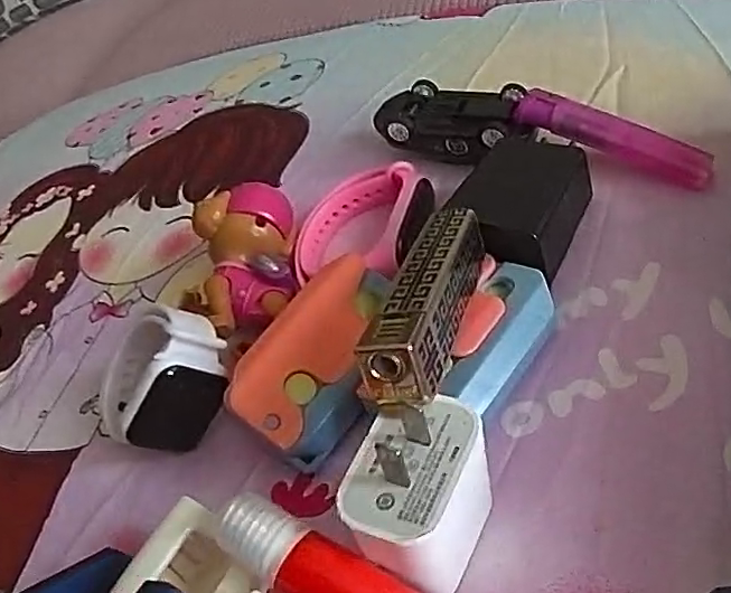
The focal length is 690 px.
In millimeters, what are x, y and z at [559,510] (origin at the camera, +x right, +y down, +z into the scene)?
(54, 59, 180)

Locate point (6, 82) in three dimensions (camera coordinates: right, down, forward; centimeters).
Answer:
(-51.9, -32.3, 86.8)

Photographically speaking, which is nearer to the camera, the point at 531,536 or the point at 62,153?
the point at 531,536

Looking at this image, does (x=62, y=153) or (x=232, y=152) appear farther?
(x=62, y=153)

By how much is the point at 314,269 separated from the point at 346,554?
139mm

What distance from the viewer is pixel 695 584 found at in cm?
15.0

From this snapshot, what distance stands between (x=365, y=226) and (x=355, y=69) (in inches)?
5.90

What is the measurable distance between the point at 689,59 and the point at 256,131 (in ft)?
0.77

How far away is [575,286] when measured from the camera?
0.23m

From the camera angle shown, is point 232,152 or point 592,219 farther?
point 232,152

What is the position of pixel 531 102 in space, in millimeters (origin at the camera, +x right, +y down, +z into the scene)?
(65, -81, 268)

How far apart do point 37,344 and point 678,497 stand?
1.007 ft

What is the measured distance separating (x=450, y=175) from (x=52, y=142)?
1.213ft

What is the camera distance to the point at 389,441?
0.17 metres

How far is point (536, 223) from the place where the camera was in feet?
0.74

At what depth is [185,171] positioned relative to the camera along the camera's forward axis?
38.1cm

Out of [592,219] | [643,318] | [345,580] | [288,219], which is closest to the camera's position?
[345,580]

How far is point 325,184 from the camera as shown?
32.2 cm

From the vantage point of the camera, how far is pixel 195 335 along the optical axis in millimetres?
229

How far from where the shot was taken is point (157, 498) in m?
0.23

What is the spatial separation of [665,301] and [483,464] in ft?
0.30

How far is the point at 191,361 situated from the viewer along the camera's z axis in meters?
0.23

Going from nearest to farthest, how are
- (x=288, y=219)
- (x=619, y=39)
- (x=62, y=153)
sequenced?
1. (x=288, y=219)
2. (x=619, y=39)
3. (x=62, y=153)
